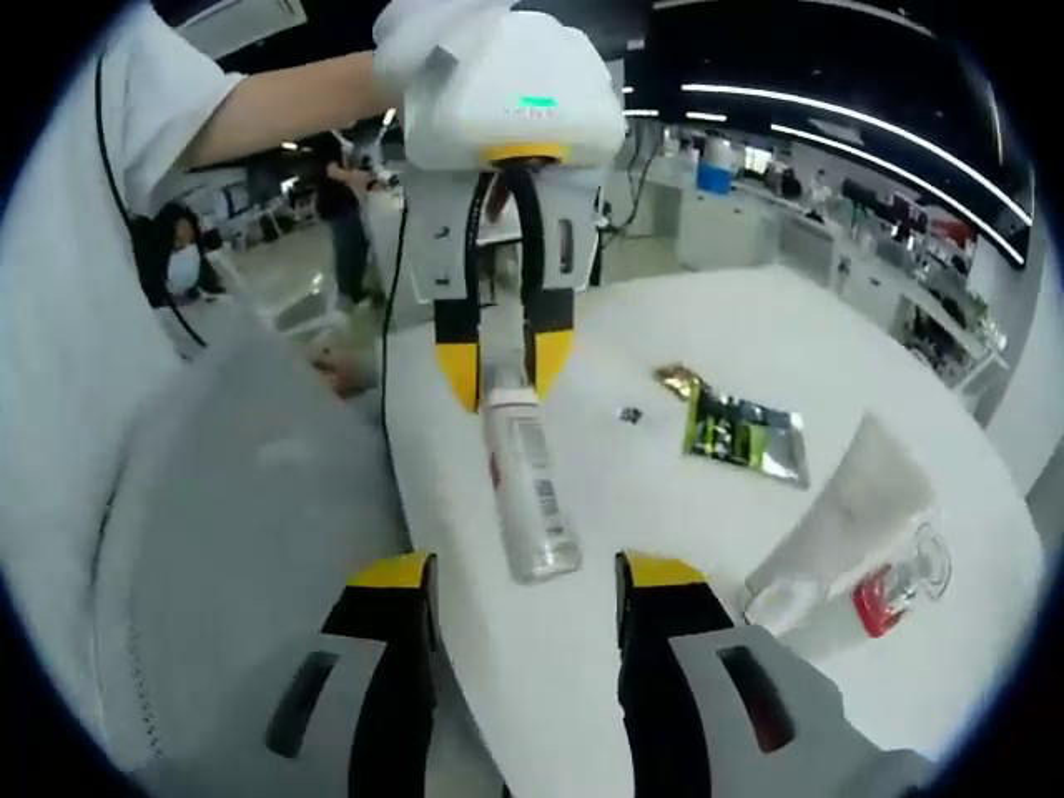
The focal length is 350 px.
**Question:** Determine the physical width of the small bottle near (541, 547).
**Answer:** Maybe 1.0in.

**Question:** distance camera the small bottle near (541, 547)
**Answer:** I'd estimate 5.2in.

